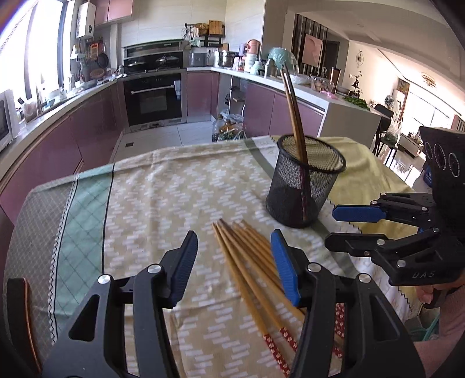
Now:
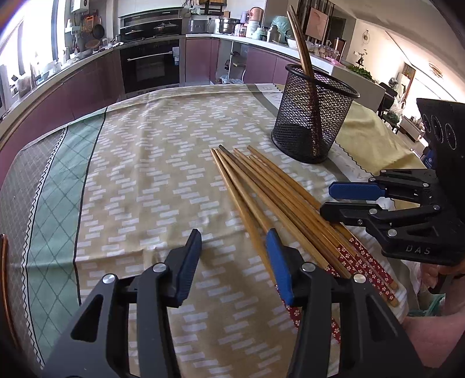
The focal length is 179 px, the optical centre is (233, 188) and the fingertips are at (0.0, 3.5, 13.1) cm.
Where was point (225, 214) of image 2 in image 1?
[224, 283]
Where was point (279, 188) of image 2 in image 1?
[268, 257]
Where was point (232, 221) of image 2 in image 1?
[230, 289]
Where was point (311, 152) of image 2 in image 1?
[301, 219]
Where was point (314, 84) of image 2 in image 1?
[304, 168]
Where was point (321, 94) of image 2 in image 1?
[311, 174]
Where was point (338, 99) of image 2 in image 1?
[326, 177]
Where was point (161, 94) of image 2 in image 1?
[164, 155]
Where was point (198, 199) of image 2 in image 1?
[202, 270]
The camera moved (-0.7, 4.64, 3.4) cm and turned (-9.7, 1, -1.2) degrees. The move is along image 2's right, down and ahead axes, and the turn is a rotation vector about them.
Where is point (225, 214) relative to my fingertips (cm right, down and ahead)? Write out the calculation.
In image 1: (224, 283)
Lens distortion: too large to triangulate
Depth by eye ≈ 14.3 cm
Right of the camera = (x − centre x) × depth / focal length = (225 − 233) × 14.3 / 179 = -0.6 cm
Down from the camera = (y − centre y) × depth / focal length = (214 − 188) × 14.3 / 179 = 2.1 cm
From the fingertips = (right, down, depth) − fingertips = (-0.6, 2.1, 14.3) − (0.0, 3.5, 13.1) = (-0.6, -1.4, 1.2) cm
Between the fingers? no
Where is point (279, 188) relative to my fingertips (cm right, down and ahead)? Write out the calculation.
In image 1: (268, 257)
Lens distortion: too large to triangulate
Depth by eye ≈ 16.3 cm
Right of the camera = (x − centre x) × depth / focal length = (279 − 233) × 16.3 / 179 = 4.2 cm
Down from the camera = (y − centre y) × depth / focal length = (188 − 188) × 16.3 / 179 = 0.0 cm
From the fingertips = (right, down, depth) − fingertips = (4.2, 0.0, 16.3) − (0.0, 3.5, 13.1) = (4.2, -3.5, 3.2) cm
Between the fingers? no
